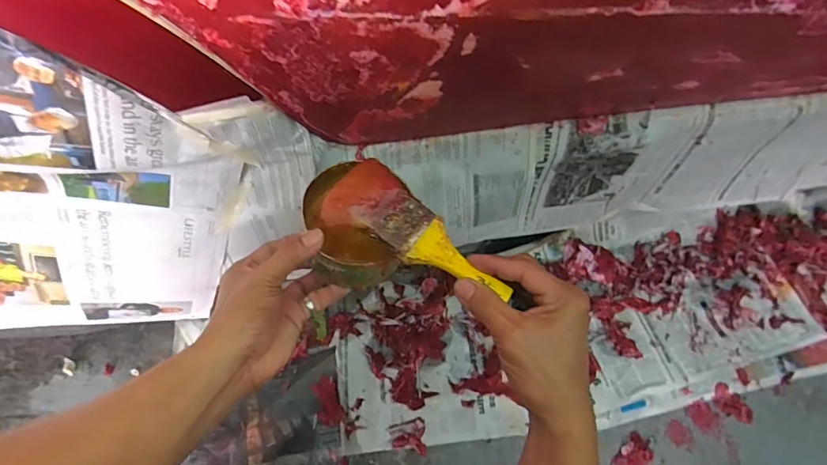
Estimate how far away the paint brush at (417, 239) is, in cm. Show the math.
Edges: (321, 205), (514, 291)
Real size across the view ≈ 16.8 cm
Size in the image = √((514 − 321)² + (291 − 205)²) = 211 px
Focal length ≈ 470 px
Depth = focal length × real size / size in the image = 470 × 16.8 / 211 = 37.4 cm
